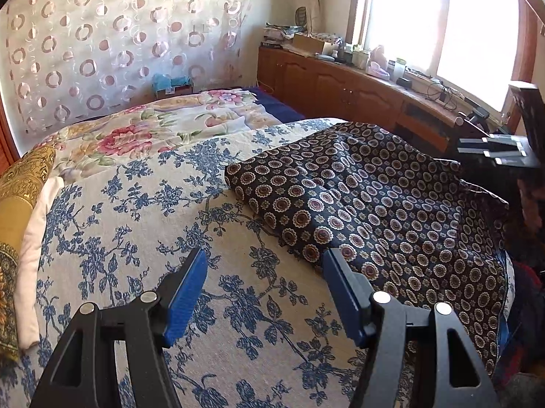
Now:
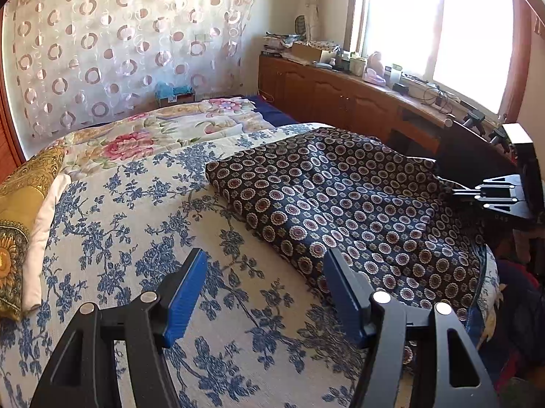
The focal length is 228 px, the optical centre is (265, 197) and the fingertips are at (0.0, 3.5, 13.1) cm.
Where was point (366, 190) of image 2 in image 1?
[396, 195]
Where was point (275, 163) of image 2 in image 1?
[304, 165]
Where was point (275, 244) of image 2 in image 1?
[318, 264]
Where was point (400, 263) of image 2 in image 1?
[438, 275]
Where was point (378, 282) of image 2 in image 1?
[422, 298]
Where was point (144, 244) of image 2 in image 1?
[157, 267]
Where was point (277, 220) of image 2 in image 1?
[322, 238]
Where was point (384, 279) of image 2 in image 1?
[427, 295]
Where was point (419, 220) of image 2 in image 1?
[449, 226]
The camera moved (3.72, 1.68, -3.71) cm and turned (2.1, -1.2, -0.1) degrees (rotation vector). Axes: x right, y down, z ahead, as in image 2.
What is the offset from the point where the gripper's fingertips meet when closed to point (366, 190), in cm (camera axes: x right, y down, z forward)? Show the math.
Match in image 1: (396, 195)
Lens distortion: too large to triangulate
Depth by eye ≈ 29.2 cm
Right of the camera ≈ 13.9 cm
Down from the camera ≈ -1.0 cm
From the fingertips = (right, down, depth) - fingertips = (13.9, -1.0, 29.2) - (0.0, 3.5, 13.1) = (13.9, -4.5, 16.1) cm
Between the fingers? no
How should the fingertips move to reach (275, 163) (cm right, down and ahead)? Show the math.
Match in image 1: (304, 165)
Lens distortion: small
Without the rotation = (304, 165) rotated by (-2.1, 1.2, 0.1) degrees = (309, 173)
Parallax in x = 309 - 275 = 34 px
Pixels from centre = 309 - 265 = 44 px
Depth = (focal length × move right - pixels from centre × move ahead) / parallax = (228 × 3.72 - 44 × (-3.71)) / 34 = (848.16 - (-163.24)) / 34 = 1011.4 / 34 = 29.7 cm
Right of the camera = (x - centre x) × depth / focal length = (275 - 265) × 29.7 / 228 = 1.3 cm
Down from the camera = (y - centre y) × depth / focal length = (163 - 197) × 29.7 / 228 = -4.4 cm
From the fingertips = (right, down, depth) - fingertips = (1.3, -4.4, 29.7) - (0.0, 3.5, 13.1) = (1.3, -7.9, 16.6) cm
Between the fingers? no
